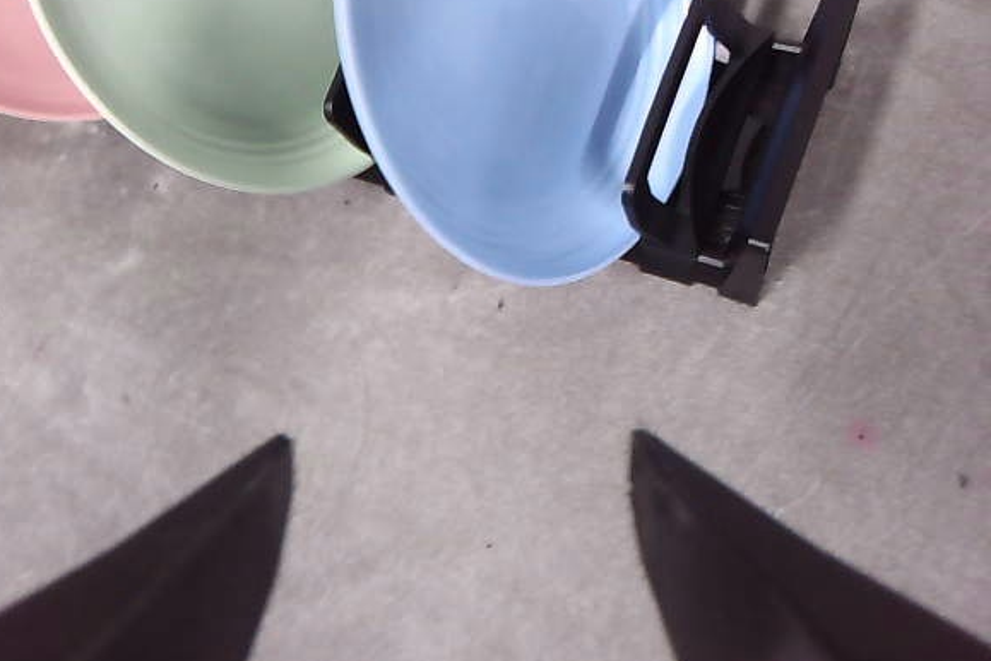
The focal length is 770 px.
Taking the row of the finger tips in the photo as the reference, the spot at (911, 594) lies below it.
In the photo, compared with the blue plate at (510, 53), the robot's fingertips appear lower.
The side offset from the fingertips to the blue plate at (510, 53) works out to 2.0 cm to the right.
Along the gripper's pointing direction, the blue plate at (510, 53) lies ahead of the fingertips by 20.4 cm.
